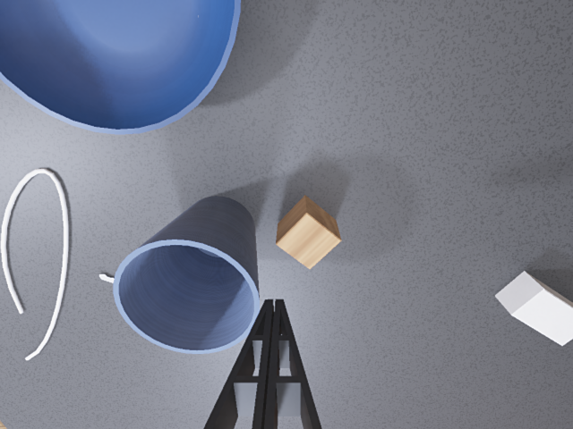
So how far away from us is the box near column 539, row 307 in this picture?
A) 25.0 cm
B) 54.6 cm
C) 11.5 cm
A
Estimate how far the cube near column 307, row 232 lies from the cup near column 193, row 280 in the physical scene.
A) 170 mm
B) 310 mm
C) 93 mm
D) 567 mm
C
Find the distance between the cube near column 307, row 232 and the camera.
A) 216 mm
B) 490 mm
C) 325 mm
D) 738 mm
A
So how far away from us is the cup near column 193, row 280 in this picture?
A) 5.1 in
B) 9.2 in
B
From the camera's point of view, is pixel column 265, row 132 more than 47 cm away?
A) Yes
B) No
B
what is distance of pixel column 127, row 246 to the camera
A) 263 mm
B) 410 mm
A
